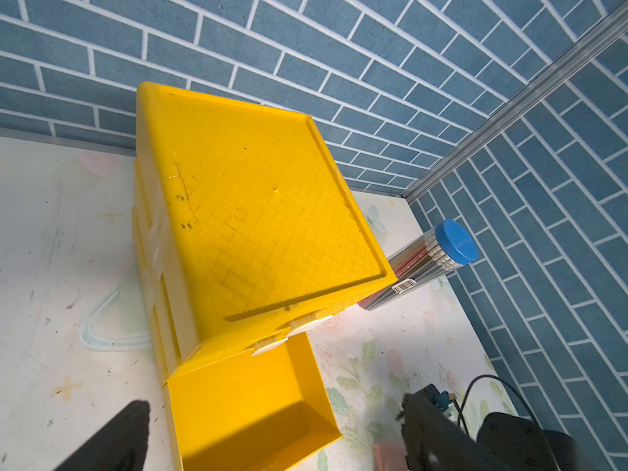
**Question:** Should the hand be moved left or right to match up with the blue cap? Use a full sentence.
**Answer:** Horizontally, the blue cap is offset from the gripper to the right.

**Question:** To center the yellow plastic drawer at pixel (264, 251) on the gripper's axis, what sideways and vertical motion is required? Use a full sentence.
**Answer:** To point right at the yellow plastic drawer at pixel (264, 251), I need to shift 0.8 centimeters left and 0.0 centimeters up.

**Question:** Give the along-axis distance from the fingertip plane to the yellow plastic drawer at pixel (264, 251). Use a full sentence.
**Answer:** Along the tool axis, the yellow plastic drawer at pixel (264, 251) sits beyond the tool tip by 11.2 centimeters.

**Question:** How far is the blue cap beyond where the jaws currently end, along the gripper axis? Use a full sentence.
**Answer:** Along the gripper's pointing direction, the blue cap lies ahead of the fingertips by 28.5 centimeters.

